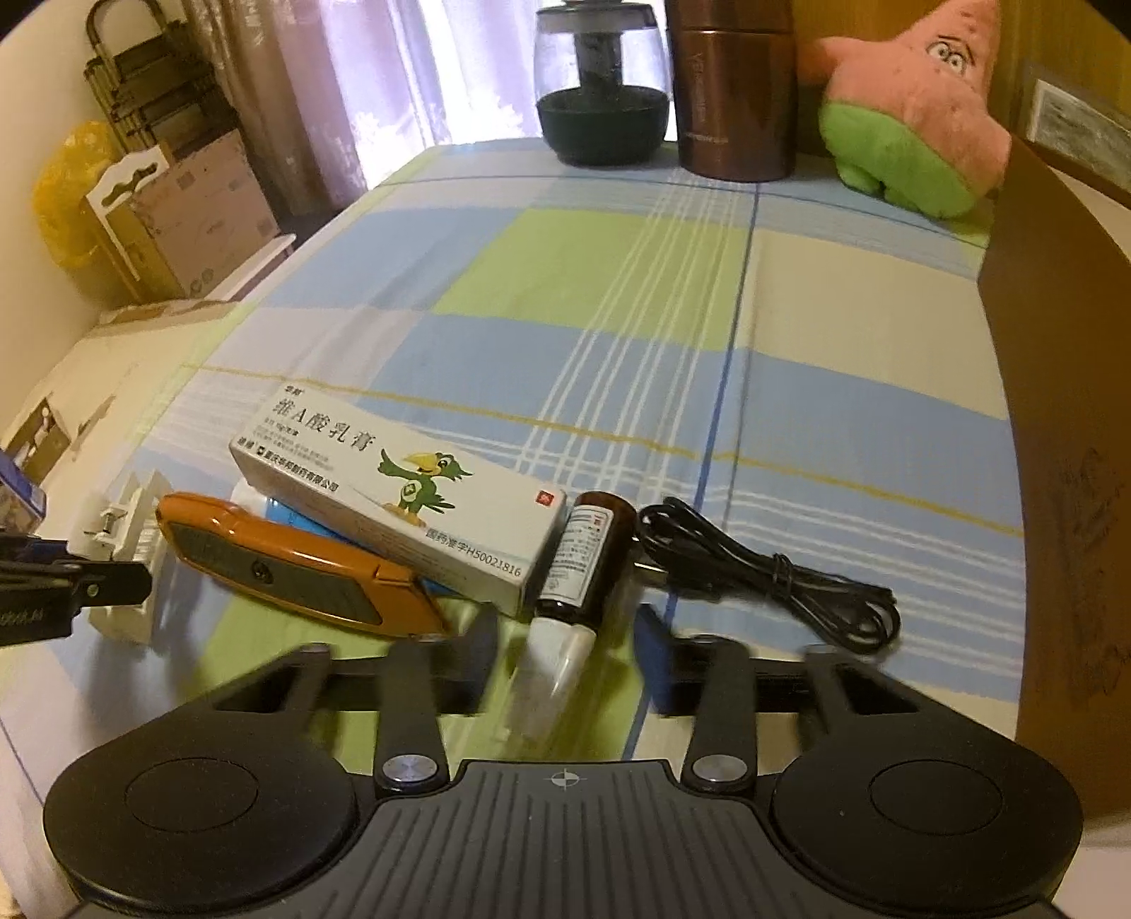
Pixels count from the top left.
With only the camera's flash as light, would the brown bottle at column 732, row 49 receive less flash light than the small spray bottle at column 591, row 556?
[A] no [B] yes

[B]

Is the pixel column number of the brown box at column 194, row 225 lower than that of the image's centre column?
[A] no [B] yes

[B]

